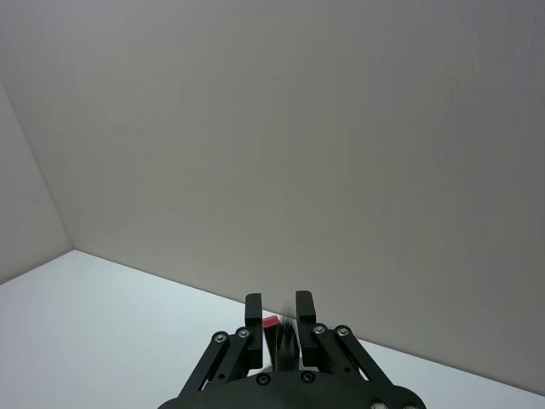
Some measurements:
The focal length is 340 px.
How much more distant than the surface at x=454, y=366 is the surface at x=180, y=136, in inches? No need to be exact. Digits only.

4

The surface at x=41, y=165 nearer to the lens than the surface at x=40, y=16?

no

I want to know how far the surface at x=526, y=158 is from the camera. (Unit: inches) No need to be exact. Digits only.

10

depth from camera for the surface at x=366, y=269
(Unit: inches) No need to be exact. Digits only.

15

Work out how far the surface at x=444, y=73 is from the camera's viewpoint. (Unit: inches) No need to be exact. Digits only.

10

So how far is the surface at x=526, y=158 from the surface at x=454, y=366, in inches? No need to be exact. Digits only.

9

